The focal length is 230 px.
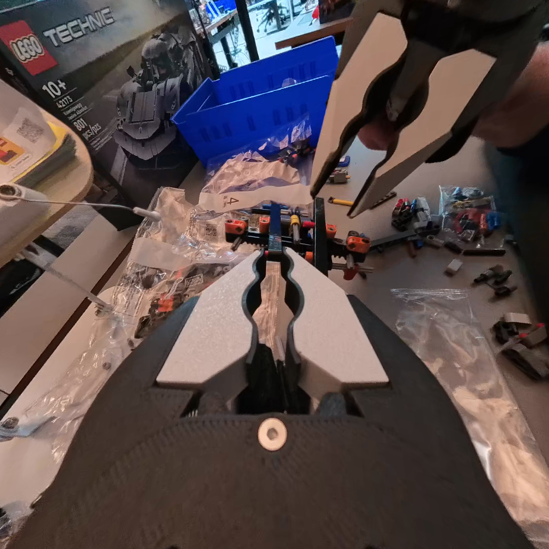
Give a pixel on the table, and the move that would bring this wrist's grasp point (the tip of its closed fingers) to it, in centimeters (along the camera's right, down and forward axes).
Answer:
(386, 276), offset (11.6, 1.7, 8.7)

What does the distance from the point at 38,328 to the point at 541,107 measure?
2.002 feet

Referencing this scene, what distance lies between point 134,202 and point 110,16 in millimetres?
258

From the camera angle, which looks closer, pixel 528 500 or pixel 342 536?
pixel 342 536

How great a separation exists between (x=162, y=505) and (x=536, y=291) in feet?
0.904

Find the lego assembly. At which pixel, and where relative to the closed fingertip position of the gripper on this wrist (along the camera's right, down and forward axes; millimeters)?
(297, 234), offset (16, -12, 9)

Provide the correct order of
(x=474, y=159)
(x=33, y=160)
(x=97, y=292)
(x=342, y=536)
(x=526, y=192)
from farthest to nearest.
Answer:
(x=97, y=292), (x=474, y=159), (x=526, y=192), (x=33, y=160), (x=342, y=536)

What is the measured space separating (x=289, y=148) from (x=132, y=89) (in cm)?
27.0

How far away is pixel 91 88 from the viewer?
32.2 cm

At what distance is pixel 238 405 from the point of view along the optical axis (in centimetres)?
19.1

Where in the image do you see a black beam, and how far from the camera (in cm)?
(320, 234), 15.8 cm

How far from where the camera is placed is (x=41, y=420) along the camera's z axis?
0.766ft

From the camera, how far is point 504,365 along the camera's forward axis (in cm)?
17.1

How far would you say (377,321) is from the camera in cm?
8.2

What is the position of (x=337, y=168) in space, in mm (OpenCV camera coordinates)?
(101, -168, 366)

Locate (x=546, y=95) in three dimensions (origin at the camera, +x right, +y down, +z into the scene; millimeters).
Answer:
(204, -134, 173)

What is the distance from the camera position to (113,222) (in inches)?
16.58

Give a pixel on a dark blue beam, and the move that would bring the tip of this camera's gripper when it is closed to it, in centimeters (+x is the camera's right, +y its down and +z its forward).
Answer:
[274,234], offset (0.0, -1.0, -0.2)

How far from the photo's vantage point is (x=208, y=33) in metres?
2.339

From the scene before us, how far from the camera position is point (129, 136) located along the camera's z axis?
0.378 m

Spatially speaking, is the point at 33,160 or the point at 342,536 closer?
the point at 342,536

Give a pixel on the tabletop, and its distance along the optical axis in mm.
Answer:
[416, 276], 230 mm
